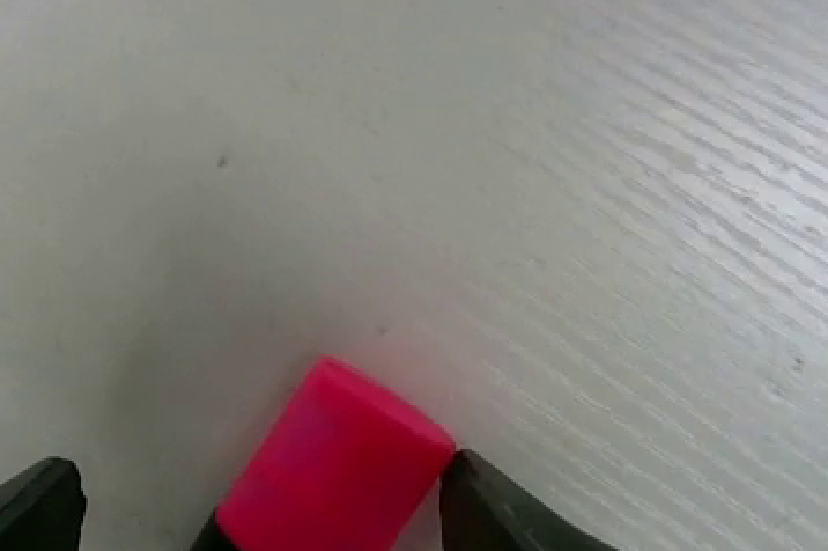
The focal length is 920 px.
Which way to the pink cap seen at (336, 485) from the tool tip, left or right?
Right.
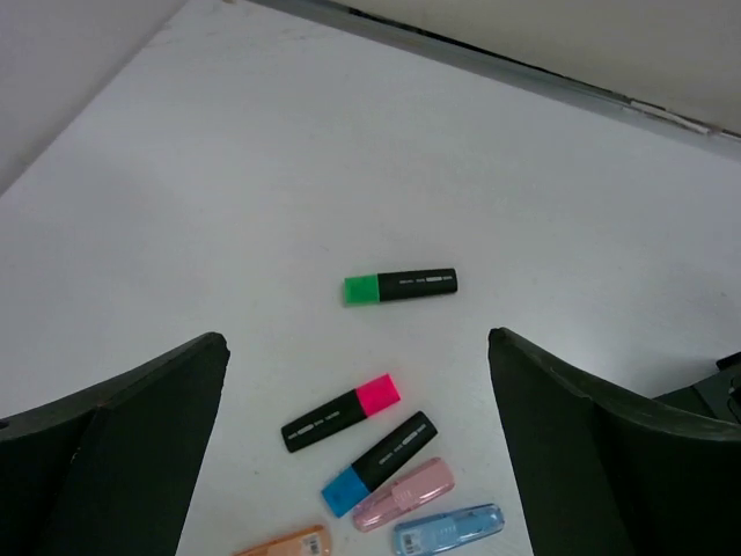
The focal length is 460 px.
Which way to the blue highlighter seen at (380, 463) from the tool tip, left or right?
Right.
